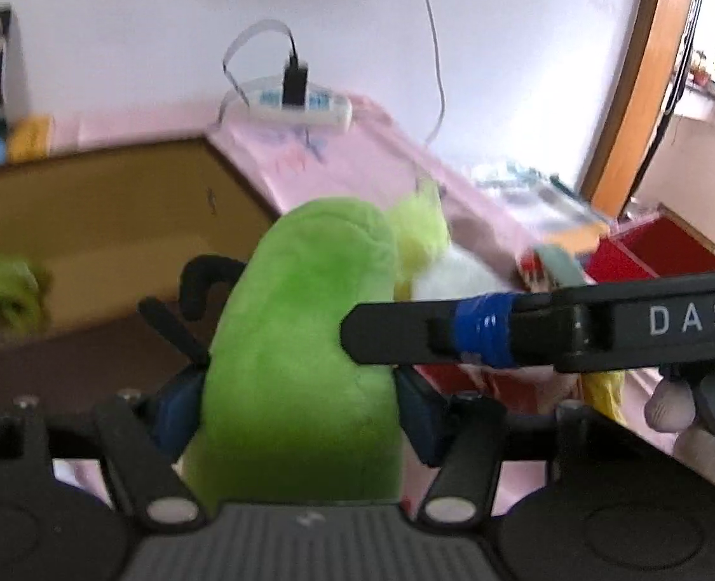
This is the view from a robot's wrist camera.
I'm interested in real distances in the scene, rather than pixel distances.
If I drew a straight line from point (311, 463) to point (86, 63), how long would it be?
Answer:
approximately 73.1 cm
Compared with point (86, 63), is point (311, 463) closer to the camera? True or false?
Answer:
true
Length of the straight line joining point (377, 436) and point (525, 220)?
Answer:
approximately 76.1 cm
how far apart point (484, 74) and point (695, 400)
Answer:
approximately 103.1 cm
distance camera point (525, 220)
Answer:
approximately 80.2 cm
